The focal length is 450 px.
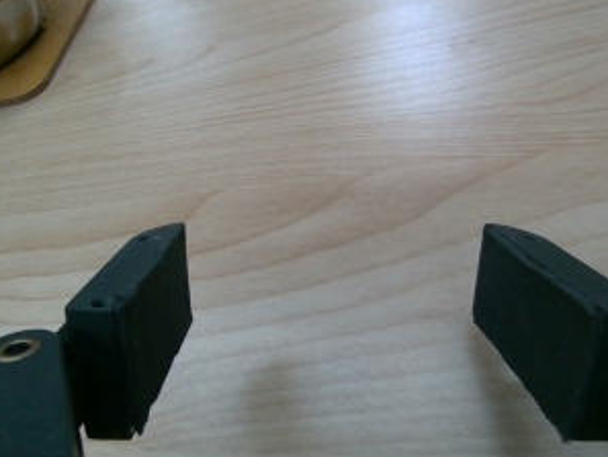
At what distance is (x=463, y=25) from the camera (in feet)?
0.604

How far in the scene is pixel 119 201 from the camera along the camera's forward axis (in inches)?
6.74

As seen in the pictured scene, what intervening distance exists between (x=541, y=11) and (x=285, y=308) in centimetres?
15.7

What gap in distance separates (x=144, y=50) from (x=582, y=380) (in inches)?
9.52

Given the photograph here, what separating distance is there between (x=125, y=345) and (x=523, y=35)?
0.179m

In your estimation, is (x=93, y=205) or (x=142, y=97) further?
(x=142, y=97)

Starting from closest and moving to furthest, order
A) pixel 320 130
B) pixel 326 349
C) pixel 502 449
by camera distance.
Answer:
pixel 502 449
pixel 326 349
pixel 320 130

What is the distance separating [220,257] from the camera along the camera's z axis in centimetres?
14.5

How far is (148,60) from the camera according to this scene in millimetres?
228

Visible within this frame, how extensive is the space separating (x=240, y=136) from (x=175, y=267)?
97 mm

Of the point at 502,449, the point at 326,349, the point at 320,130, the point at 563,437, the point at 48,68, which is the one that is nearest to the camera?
the point at 563,437

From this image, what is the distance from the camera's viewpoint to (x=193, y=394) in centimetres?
12.0

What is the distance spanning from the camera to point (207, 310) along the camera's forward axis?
0.441 ft

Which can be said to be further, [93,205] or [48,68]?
[48,68]

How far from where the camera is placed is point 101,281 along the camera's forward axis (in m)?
0.073

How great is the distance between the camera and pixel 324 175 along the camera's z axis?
0.507 ft

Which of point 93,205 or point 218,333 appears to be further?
point 93,205

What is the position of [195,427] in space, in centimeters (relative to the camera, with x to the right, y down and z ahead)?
(-2.8, 5.2, 11.5)

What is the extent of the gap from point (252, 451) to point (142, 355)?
5.1cm

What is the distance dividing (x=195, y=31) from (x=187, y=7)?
1.23 inches

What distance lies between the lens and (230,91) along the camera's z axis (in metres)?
0.196

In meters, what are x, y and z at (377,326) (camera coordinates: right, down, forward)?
(0.020, 0.026, 0.120)

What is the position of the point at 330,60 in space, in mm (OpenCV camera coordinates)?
(11, -72, 191)
